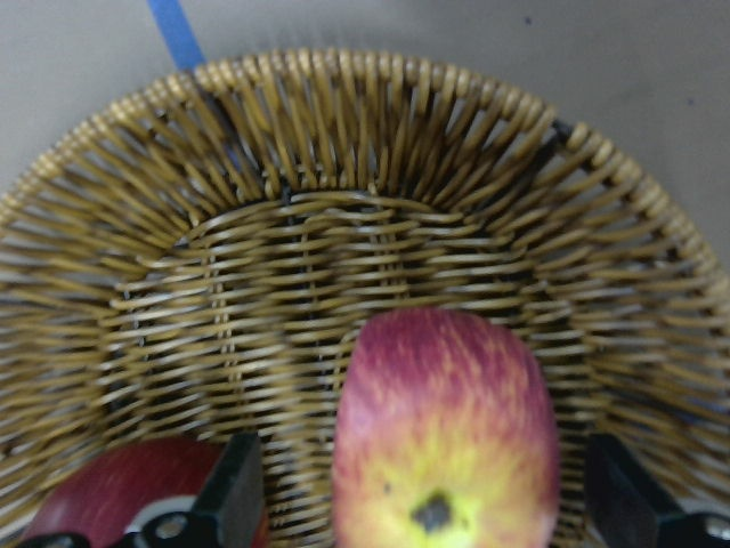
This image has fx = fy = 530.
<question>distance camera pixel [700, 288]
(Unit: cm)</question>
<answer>14.3 centimetres.</answer>
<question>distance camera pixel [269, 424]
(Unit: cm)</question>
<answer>19.4 centimetres.</answer>
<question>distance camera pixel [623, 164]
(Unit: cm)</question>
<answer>12.7 centimetres.</answer>
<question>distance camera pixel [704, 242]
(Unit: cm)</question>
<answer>13.5 centimetres.</answer>
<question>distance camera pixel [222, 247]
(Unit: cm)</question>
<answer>17.4 centimetres.</answer>
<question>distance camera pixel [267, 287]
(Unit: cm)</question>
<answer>18.0 centimetres.</answer>
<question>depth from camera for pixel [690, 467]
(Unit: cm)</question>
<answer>17.5 centimetres.</answer>
